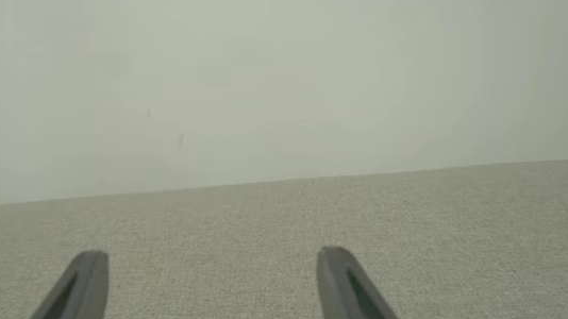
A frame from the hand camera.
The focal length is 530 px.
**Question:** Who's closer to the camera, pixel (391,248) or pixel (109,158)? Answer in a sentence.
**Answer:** Pixel (391,248) is closer to the camera.

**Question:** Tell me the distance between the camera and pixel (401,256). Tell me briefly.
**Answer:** Close to 330 millimeters.

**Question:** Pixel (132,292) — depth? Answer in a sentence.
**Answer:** The depth is 304 millimeters.

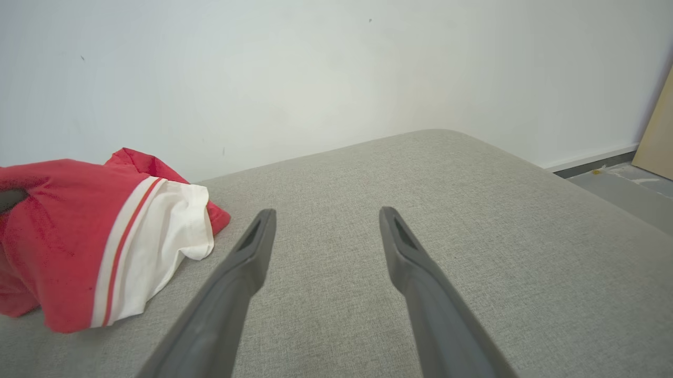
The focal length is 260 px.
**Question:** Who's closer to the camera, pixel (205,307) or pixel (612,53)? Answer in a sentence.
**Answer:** Pixel (205,307) is closer to the camera.

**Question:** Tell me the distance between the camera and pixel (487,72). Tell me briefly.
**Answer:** Close to 624 millimeters.

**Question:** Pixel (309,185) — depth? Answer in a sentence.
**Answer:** The depth is 354 millimeters.

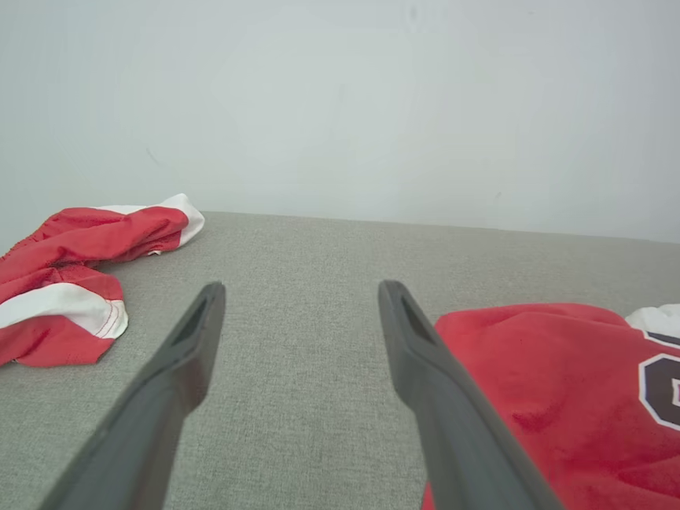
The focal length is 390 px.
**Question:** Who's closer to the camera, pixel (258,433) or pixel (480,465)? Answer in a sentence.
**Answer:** Pixel (480,465) is closer to the camera.

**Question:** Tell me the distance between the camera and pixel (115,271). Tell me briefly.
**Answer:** Close to 358 millimeters.

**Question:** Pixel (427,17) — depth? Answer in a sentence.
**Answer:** The depth is 562 millimeters.

